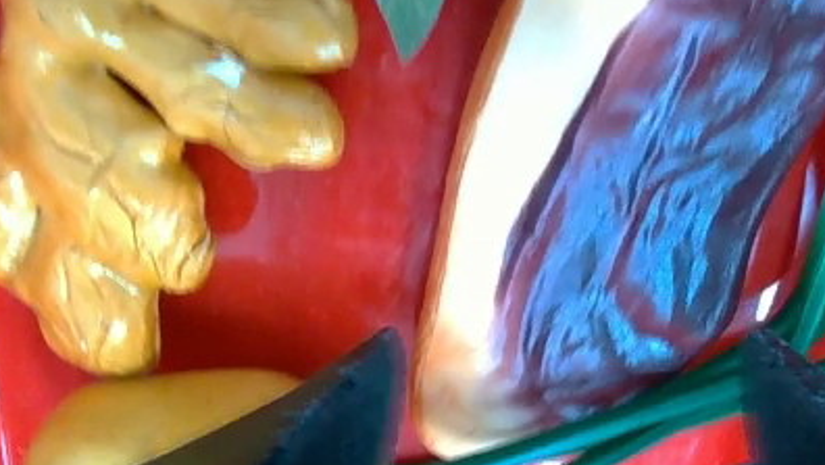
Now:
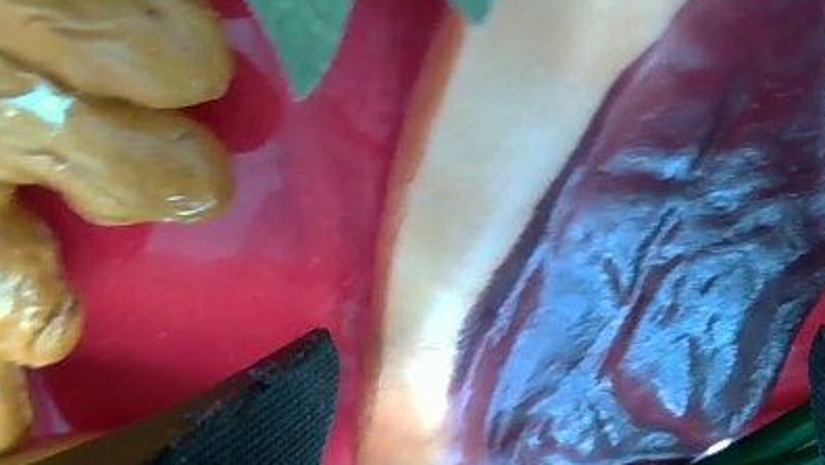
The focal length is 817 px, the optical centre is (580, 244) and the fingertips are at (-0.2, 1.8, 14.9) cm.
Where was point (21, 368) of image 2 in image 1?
[162, 298]
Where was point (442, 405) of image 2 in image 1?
[489, 313]
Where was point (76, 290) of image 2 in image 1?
[212, 233]
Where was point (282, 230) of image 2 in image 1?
[367, 189]
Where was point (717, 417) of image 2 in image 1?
[696, 319]
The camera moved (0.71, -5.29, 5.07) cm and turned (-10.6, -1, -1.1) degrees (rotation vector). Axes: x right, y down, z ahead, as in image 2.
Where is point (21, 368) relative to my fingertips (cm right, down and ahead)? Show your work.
Same point in image 1: (162, 298)
Lens distortion: small
Without the rotation = (162, 298) rotated by (10.6, 1, 1.1) degrees = (178, 139)
Shift in y = 139 - 368 = -229 px
Pixels from centre = 139 - 244 = -105 px
Depth = (focal length * move down - pixels from centre * move ahead) / shift = (817 * (-5.29) - (-105) * 5.07) / (-229) = (-4321.93 - (-532.35)) / (-229) = -3789.58 / (-229) = 16.5 cm
Right of the camera = (x - centre x) * depth / focal length = (21 - 580) * 16.5 / 817 = -11.3 cm
Down from the camera = (y - centre y) * depth / focal length = (368 - 244) * 16.5 / 817 = 2.5 cm
Offset = (right, down, depth) - fingertips = (-11.3, 2.5, 16.5) - (-0.2, 1.8, 14.9) = (-11.1, 0.7, 1.6) cm
Between the fingers? no
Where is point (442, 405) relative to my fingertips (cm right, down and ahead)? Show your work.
Same point in image 1: (489, 313)
Lens distortion: small
Without the rotation = (489, 313) rotated by (10.6, 1, 1.1) degrees = (503, 160)
Shift in y = 160 - 405 = -245 px
Pixels from centre = 160 - 244 = -84 px
Depth = (focal length * move down - pixels from centre * move ahead) / shift = (817 * (-5.29) - (-84) * 5.07) / (-245) = (-4321.93 - (-425.88)) / (-245) = -3896.05 / (-245) = 15.9 cm
Right of the camera = (x - centre x) * depth / focal length = (442 - 580) * 15.9 / 817 = -2.7 cm
Down from the camera = (y - centre y) * depth / focal length = (405 - 244) * 15.9 / 817 = 3.1 cm
Offset = (right, down, depth) - fingertips = (-2.7, 3.1, 15.9) - (-0.2, 1.8, 14.9) = (-2.5, 1.3, 1.0) cm
Between the fingers? maybe
